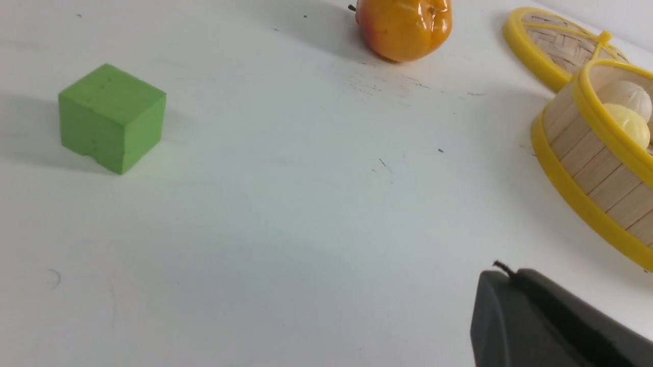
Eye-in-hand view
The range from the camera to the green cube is 0.209m.
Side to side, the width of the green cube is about 0.051m.
